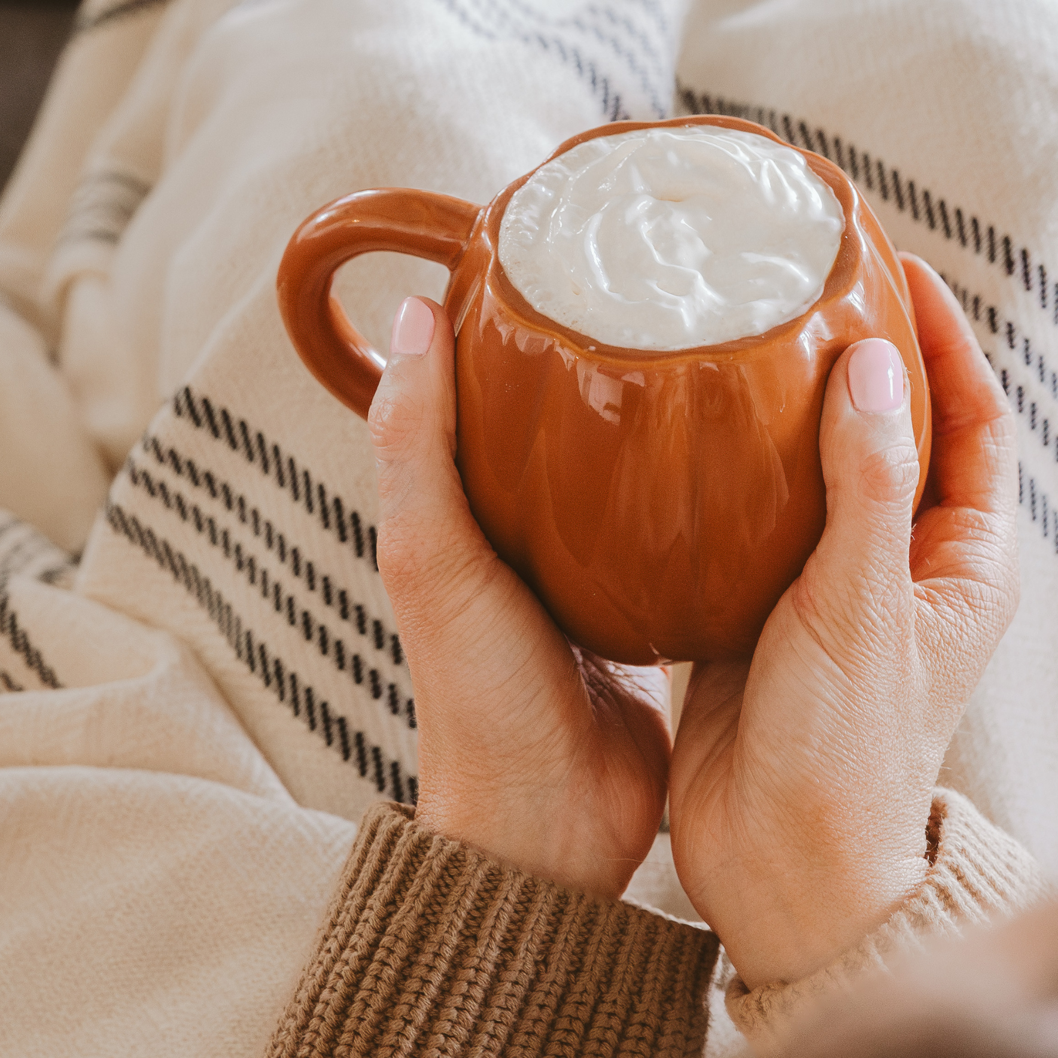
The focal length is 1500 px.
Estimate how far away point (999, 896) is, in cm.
32.1
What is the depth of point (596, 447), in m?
0.284
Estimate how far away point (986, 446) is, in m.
0.347
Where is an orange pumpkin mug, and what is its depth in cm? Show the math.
Pixel: (622, 428)
Edge pixels: (278, 275), (918, 497)
Size in the image = sqrt((918 - 278)^2 + (497 - 275)^2) = 677 px
Actual size ≈ 13.2 cm
Distance from the camera = focal length * actual size / size in the image = 1500 * 13.2 / 677 = 29.2 cm
